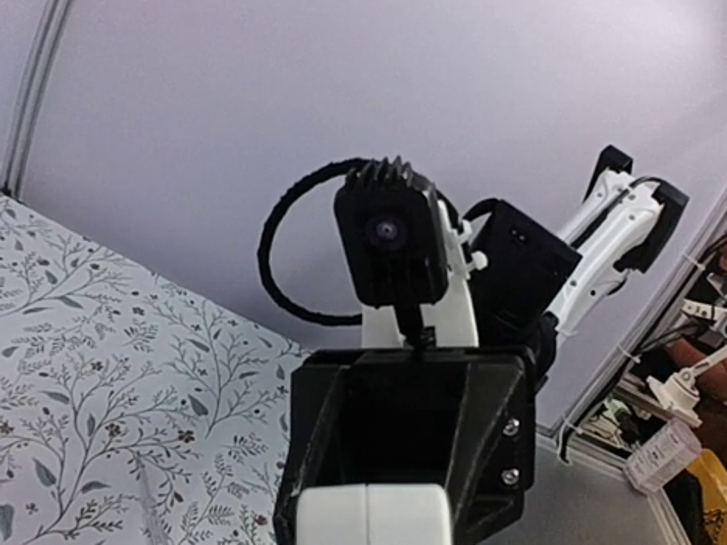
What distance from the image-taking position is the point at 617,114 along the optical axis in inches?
25.78

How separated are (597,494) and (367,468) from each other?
700 mm

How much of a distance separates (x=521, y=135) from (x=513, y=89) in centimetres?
6.4

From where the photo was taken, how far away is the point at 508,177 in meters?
0.701

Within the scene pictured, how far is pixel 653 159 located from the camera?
67.0 cm

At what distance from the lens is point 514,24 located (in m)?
0.627

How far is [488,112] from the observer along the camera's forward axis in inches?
26.49

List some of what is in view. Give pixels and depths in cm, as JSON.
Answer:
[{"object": "thin white stick", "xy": [154, 525], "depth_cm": 38.7}]

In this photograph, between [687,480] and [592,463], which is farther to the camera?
[687,480]

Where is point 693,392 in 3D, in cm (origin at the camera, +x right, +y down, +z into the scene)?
(88.3, 31.0, 120.4)

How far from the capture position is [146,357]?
0.566 m

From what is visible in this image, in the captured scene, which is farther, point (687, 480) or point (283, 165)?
point (687, 480)

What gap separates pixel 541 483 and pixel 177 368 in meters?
0.532

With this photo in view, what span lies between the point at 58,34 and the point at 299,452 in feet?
2.575

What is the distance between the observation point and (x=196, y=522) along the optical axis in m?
0.411

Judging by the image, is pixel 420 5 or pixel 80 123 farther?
pixel 80 123

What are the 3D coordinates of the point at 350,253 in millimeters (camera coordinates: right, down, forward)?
(-5, -7, 200)

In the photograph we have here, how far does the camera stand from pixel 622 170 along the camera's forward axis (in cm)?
43.3
